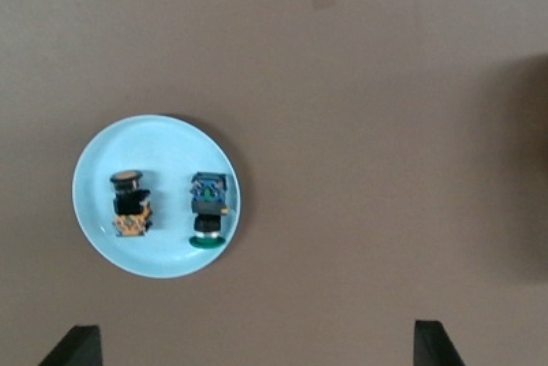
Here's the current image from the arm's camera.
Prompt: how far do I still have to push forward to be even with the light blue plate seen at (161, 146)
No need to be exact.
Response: about 0.42 meters

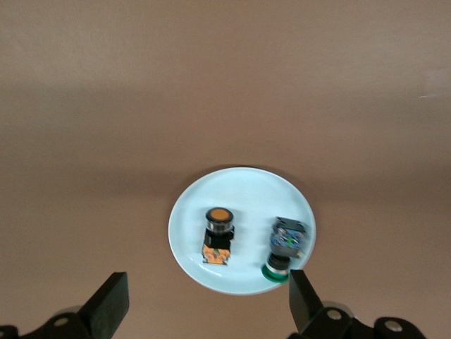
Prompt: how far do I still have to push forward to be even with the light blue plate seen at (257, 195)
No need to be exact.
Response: about 0.18 meters

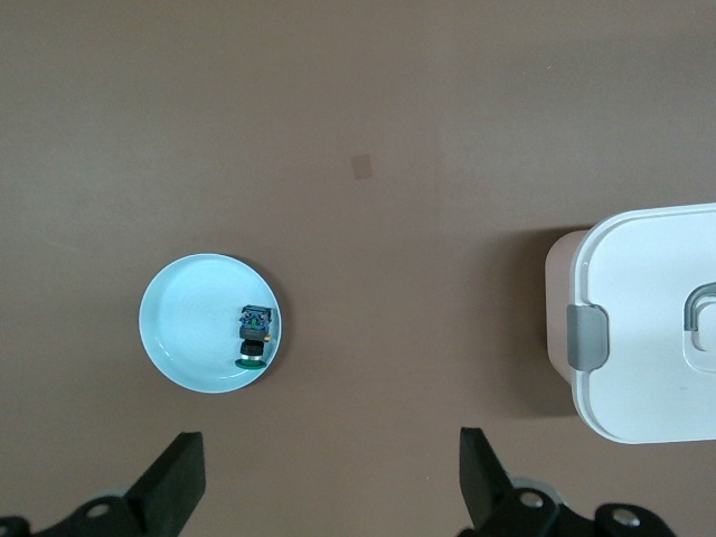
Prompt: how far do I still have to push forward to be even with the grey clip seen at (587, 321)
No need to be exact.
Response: about 0.25 meters

